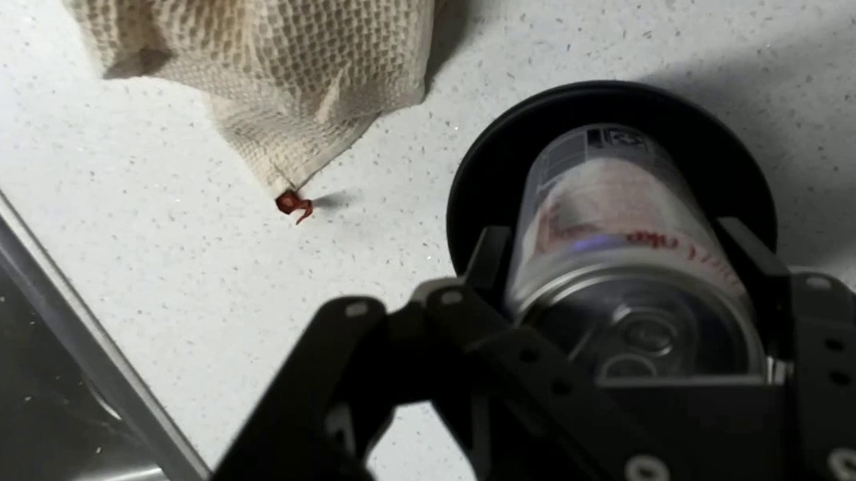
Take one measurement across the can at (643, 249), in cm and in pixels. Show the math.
True size ~ 4.9 cm
Edge pixels: (512, 253), (721, 247)
Size in the image = sqrt((721 - 512)**2 + (253 - 247)**2) = 209 px
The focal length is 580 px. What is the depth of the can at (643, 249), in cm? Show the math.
Depth = focal length * true size / size in the image = 580 * 4.9 / 209 = 13.6 cm
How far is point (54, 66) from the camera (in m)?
0.31
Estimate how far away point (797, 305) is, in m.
0.12
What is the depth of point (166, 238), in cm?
33.8
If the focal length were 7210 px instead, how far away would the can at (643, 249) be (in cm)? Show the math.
Depth = focal length * true size / size in the image = 7210 * 4.9 / 209 = 169.0 cm
